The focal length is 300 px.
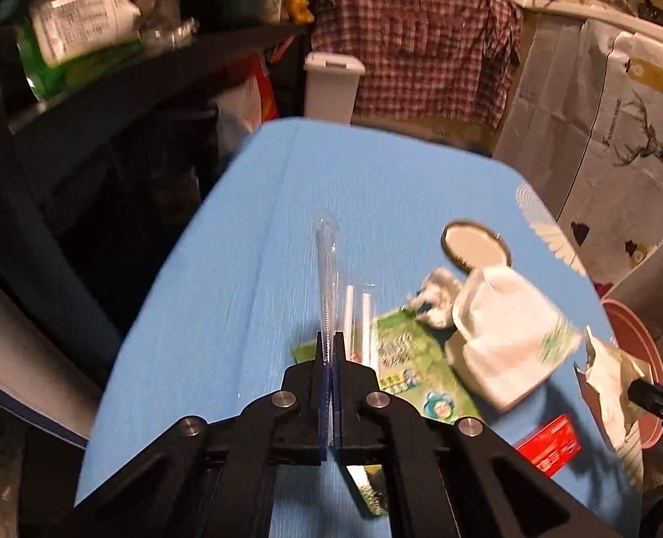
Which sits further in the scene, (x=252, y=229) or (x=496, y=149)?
(x=496, y=149)

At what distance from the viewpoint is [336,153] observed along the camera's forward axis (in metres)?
0.373

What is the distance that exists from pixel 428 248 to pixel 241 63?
23.66 inches

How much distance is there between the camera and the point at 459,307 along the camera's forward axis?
0.190 metres

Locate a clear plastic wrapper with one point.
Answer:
(326, 270)

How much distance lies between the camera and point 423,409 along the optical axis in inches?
6.28

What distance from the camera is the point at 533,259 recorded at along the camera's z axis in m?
0.290

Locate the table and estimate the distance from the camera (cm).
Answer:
[234,241], 24.1 cm

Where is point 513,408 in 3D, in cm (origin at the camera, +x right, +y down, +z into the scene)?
(13.3, 10.2, 17.1)

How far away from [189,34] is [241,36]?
7.0 cm

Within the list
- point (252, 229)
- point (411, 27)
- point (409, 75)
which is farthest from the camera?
point (409, 75)

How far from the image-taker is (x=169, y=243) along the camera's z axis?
41.2cm

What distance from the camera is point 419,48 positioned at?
0.851m

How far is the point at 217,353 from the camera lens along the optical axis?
0.571 ft

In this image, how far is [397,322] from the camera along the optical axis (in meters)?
0.206

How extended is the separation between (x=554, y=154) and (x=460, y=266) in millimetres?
730

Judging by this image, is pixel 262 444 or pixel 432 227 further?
pixel 432 227

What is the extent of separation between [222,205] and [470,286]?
23.0 cm

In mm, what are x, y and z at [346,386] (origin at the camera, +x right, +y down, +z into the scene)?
(4, 36, 87)
